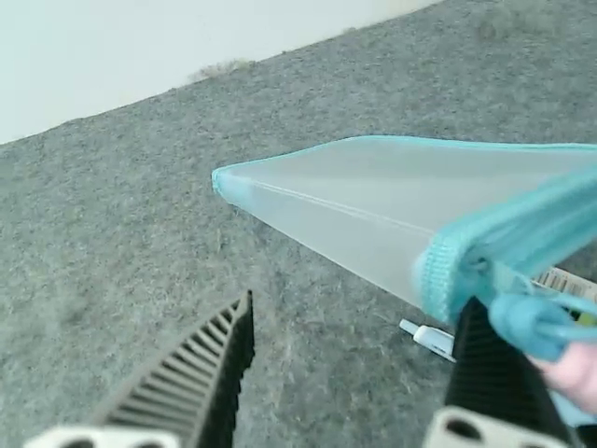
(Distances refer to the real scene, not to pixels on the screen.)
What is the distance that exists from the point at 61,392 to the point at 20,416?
0.03 m

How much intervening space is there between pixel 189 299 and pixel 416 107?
0.20 meters

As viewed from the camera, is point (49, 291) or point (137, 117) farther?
point (137, 117)

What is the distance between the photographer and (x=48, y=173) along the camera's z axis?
0.34 metres

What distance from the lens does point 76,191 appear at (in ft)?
1.06

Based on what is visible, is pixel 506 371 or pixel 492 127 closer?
pixel 506 371

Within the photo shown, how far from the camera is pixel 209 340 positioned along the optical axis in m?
0.10

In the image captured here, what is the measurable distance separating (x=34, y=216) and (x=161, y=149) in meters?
0.10

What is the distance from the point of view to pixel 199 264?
0.870ft

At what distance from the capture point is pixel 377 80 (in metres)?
0.33

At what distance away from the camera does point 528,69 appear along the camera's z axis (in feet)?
0.99

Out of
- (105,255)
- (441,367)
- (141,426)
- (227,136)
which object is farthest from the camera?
(227,136)

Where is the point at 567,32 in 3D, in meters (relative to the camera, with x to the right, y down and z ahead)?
(0.202, -0.146, 0.315)

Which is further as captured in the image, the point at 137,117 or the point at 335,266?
the point at 137,117

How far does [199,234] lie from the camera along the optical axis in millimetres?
278

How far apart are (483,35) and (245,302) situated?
1.039 ft

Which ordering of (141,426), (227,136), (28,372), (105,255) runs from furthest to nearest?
(227,136), (105,255), (28,372), (141,426)

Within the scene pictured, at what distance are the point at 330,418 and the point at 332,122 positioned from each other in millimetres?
202

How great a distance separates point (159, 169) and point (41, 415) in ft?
0.58

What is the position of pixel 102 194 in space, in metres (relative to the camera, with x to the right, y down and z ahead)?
(-0.146, -0.025, 0.316)

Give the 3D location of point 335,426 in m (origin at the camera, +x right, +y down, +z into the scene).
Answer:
(0.018, 0.095, 0.203)

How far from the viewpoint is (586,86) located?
284mm

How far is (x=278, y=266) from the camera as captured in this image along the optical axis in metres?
0.25
